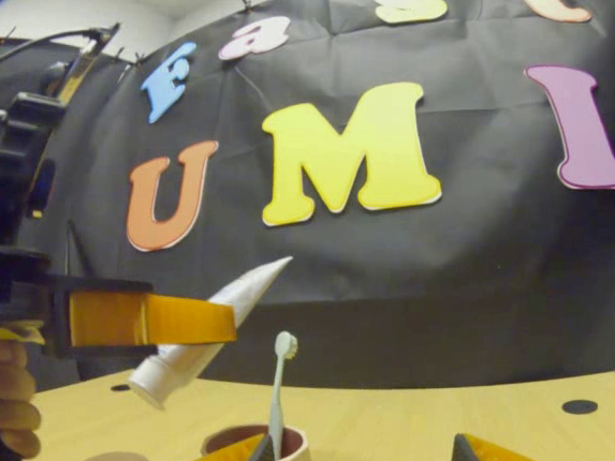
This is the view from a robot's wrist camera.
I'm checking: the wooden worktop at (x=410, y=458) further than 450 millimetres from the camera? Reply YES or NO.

NO

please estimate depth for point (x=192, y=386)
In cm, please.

61.6 centimetres

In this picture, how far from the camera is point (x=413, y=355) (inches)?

20.4 inches

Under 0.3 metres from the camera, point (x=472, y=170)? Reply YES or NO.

NO

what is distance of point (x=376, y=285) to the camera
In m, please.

0.559 metres

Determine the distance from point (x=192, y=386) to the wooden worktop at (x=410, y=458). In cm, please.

50.0 centimetres

